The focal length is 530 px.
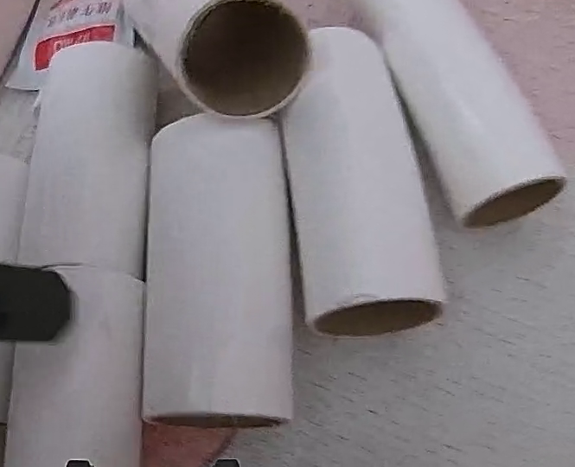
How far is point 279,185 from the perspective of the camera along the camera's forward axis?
0.15m

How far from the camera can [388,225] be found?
0.437 feet

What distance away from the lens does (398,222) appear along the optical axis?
13.4 centimetres

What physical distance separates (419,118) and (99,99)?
9.5 centimetres

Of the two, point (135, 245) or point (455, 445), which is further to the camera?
point (135, 245)

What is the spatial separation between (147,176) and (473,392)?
4.19 inches

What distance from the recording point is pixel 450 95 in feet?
0.49

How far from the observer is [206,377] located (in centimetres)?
12.1

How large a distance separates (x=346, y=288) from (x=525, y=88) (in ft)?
0.29

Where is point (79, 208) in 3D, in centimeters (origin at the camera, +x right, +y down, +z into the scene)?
(-5.6, -0.8, 14.0)

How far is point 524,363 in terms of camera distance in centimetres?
11.9

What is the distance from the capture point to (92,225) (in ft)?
0.46

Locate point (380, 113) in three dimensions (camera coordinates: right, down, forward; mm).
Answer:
(27, -34, 149)

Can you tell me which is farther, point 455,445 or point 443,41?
point 443,41

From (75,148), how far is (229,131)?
0.04m

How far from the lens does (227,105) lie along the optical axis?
15.2 centimetres

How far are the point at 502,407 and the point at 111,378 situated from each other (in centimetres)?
9.8

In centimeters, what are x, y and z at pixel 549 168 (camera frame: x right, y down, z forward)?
(7.3, -2.1, 13.6)

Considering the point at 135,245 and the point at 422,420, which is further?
the point at 135,245

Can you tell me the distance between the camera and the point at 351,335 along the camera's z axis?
130mm

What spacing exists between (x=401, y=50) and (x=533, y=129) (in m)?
0.05
